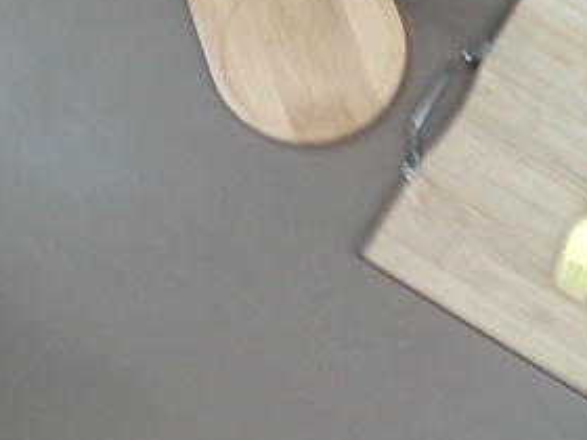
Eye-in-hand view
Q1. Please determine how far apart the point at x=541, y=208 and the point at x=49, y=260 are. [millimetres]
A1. 335 mm.

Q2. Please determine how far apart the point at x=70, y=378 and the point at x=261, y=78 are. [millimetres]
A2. 243 mm.

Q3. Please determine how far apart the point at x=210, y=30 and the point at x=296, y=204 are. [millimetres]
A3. 138 mm.

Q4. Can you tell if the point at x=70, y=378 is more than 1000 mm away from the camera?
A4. No.

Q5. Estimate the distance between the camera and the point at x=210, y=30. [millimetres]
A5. 578 mm.

